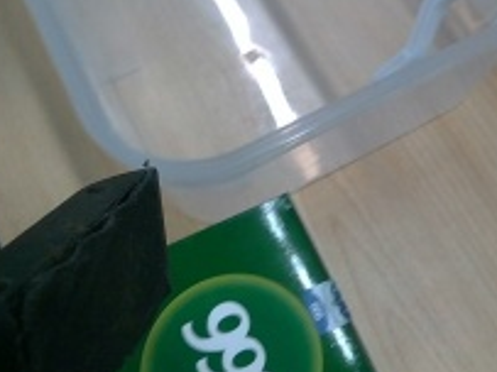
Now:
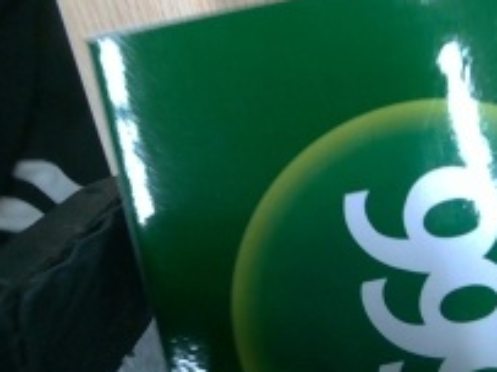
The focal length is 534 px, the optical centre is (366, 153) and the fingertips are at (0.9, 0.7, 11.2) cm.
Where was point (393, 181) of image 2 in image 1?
[201, 314]
